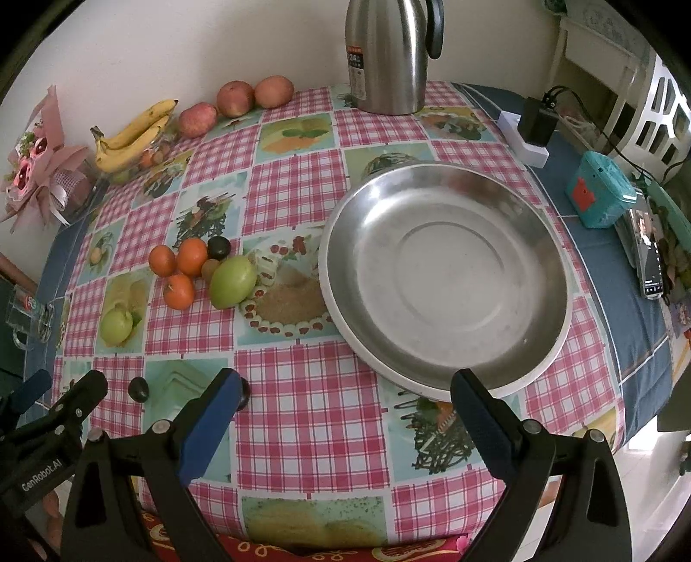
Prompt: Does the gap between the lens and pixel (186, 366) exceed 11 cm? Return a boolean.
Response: True

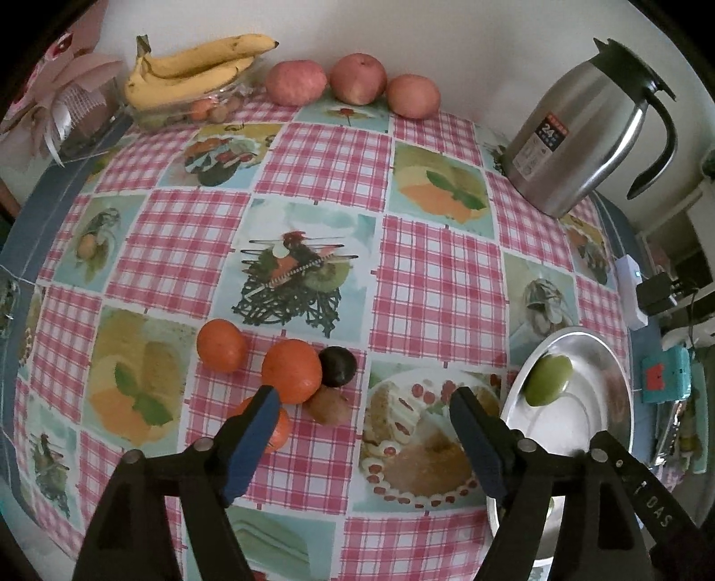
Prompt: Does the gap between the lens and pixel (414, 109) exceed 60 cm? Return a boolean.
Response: False

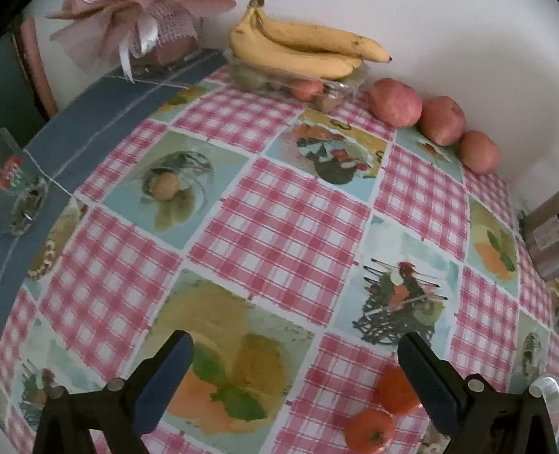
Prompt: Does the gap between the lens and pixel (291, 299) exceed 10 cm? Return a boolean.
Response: True

